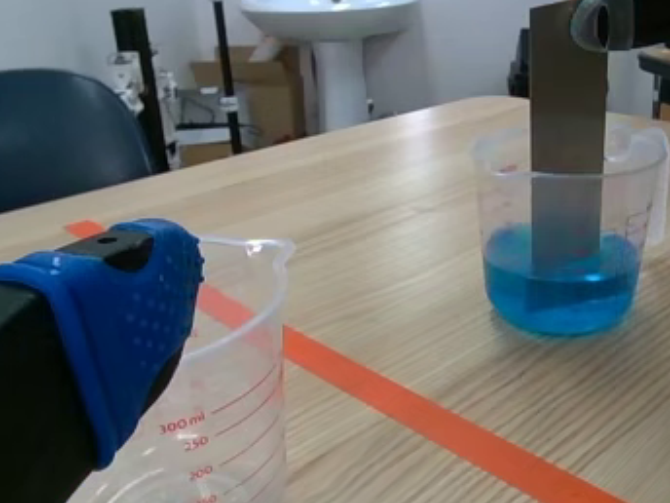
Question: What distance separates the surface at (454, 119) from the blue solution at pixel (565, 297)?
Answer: 19.2 in

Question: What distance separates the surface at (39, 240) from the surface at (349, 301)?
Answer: 9.1 in

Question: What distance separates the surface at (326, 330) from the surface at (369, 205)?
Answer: 7.6 in

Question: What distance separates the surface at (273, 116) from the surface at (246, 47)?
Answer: 9.3 in

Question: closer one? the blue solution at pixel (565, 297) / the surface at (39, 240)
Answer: the blue solution at pixel (565, 297)

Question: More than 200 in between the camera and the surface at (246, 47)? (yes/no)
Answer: no

